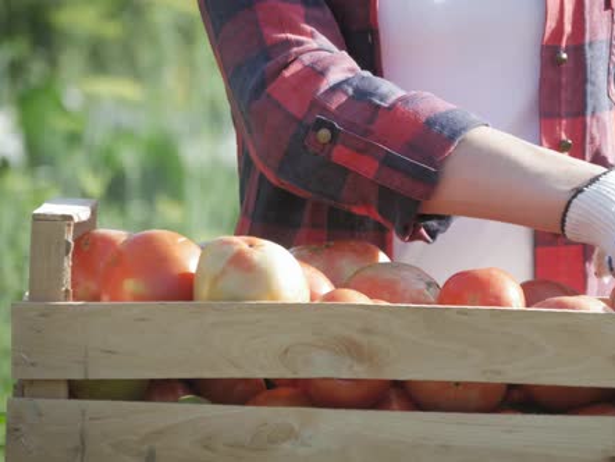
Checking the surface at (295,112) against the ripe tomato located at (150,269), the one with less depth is the ripe tomato located at (150,269).
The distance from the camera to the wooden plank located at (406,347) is 1.33 m.
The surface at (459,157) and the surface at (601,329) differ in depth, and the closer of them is the surface at (601,329).
